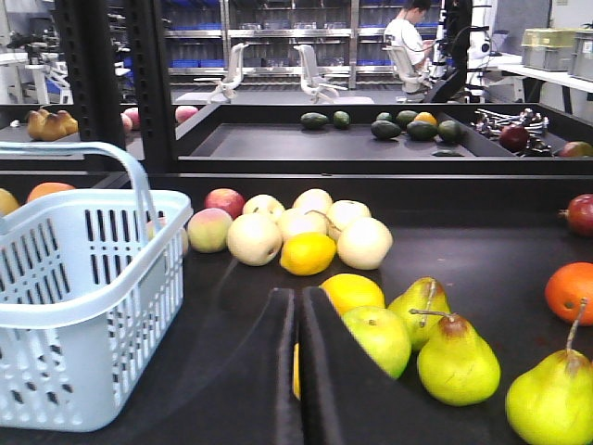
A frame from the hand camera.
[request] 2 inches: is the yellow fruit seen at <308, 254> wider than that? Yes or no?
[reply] Yes
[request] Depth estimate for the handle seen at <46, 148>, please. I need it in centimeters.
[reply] 43.3
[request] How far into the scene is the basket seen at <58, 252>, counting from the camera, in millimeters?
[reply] 607
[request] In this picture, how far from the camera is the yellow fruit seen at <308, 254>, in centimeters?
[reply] 67.3
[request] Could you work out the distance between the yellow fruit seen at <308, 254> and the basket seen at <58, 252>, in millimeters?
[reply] 335
